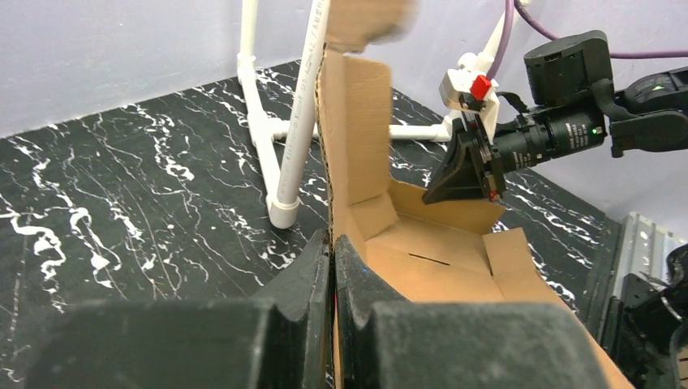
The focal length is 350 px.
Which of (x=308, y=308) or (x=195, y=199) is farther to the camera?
(x=195, y=199)

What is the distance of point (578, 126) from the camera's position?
0.358 meters

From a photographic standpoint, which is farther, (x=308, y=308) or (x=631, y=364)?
(x=631, y=364)

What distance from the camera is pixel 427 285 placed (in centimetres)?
43.3

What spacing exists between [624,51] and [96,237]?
0.807 metres

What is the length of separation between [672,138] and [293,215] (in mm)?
381

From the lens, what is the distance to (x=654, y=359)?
43.4cm

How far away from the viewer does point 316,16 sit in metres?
0.277

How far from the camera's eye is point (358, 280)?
0.091m

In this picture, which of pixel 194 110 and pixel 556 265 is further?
pixel 194 110

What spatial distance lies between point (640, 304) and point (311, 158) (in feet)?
1.670

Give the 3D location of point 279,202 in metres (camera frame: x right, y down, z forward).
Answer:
(-0.069, 0.005, 0.419)

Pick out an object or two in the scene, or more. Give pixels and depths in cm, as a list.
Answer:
- paper box [439, 268]: 46.0 cm

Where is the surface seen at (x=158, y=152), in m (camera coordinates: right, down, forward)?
(-0.256, -0.065, 0.498)

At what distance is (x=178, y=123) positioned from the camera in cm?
55.5

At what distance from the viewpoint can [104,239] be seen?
1.264 ft

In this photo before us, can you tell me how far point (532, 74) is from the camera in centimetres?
35.8

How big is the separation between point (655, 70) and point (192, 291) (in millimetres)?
746
